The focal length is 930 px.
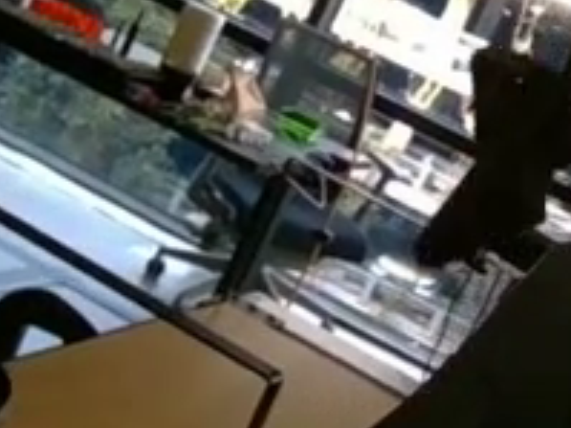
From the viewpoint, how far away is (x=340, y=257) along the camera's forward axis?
3.322 m

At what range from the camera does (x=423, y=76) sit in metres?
3.260

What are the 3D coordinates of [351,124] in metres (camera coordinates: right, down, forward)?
(0.223, -0.296, 3.155)

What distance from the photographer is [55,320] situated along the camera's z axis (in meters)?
0.718

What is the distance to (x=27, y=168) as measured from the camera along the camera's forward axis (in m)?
3.944

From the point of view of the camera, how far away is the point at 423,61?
3.254 m

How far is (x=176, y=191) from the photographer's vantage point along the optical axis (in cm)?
368.7

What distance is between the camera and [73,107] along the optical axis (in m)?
3.811

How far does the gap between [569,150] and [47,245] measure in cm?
20.7

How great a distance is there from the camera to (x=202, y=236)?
3673mm

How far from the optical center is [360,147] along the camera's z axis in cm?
315.3

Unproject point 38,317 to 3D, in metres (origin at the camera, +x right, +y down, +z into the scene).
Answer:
(-0.164, 0.069, 0.721)

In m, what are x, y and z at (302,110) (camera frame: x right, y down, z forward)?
(0.064, -0.346, 3.195)
